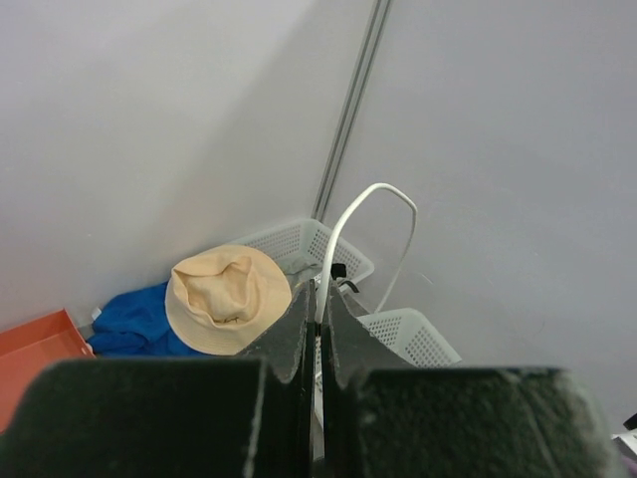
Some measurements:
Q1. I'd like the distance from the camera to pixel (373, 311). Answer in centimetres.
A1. 107.2 cm

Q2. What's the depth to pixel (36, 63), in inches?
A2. 20.2 in

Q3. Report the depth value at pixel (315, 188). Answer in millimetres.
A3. 1078 mm

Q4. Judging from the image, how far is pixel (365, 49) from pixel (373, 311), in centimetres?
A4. 65.9 cm

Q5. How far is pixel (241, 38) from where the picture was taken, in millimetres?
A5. 684 mm

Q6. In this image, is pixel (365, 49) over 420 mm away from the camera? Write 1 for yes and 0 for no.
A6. 1

